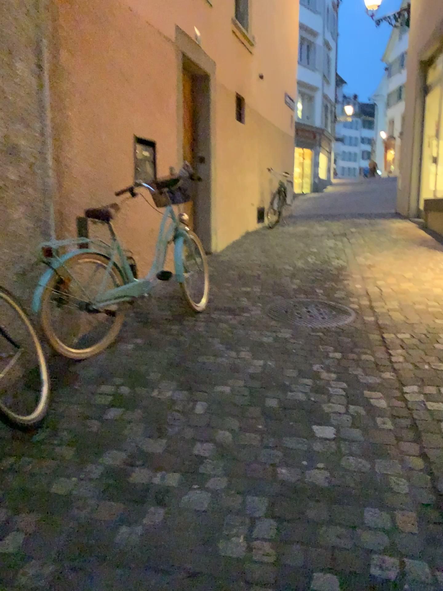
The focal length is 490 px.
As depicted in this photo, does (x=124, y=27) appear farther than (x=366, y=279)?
No

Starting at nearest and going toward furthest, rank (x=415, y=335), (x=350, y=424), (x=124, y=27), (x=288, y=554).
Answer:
1. (x=288, y=554)
2. (x=350, y=424)
3. (x=415, y=335)
4. (x=124, y=27)

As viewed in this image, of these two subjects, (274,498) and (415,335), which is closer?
(274,498)

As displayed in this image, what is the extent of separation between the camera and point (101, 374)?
106 inches

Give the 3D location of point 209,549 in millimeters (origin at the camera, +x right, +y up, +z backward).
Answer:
(-33, -813, -1520)

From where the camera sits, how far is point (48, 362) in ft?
9.09

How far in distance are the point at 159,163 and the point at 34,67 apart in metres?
1.99

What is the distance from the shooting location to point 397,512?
5.47 ft

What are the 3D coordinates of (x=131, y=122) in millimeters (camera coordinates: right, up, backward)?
(-730, 1365, -3990)

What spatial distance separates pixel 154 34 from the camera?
430 cm

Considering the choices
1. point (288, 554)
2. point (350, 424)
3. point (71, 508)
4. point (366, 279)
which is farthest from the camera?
point (366, 279)

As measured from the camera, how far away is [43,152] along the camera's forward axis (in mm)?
2822

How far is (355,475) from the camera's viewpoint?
6.09 feet

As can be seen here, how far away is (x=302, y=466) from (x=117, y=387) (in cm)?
106

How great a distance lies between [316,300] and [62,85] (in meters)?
2.38

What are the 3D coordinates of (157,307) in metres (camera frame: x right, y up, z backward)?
(-0.48, -0.14, -3.68)

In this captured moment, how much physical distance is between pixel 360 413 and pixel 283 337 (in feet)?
3.15

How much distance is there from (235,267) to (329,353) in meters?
2.08

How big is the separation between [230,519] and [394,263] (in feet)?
12.9

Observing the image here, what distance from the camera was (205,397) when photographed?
2.42 metres

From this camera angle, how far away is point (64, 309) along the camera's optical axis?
3059 millimetres

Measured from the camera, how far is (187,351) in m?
2.94

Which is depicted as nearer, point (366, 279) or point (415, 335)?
point (415, 335)
